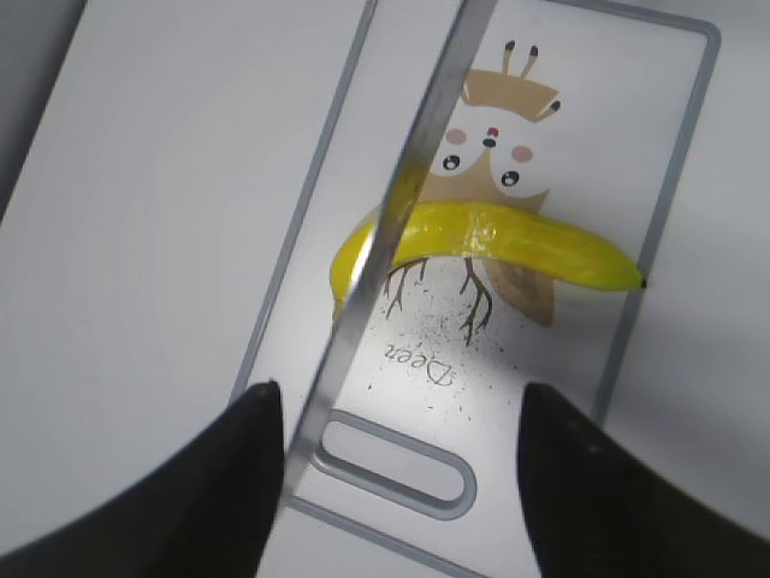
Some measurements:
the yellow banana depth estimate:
33 centimetres.
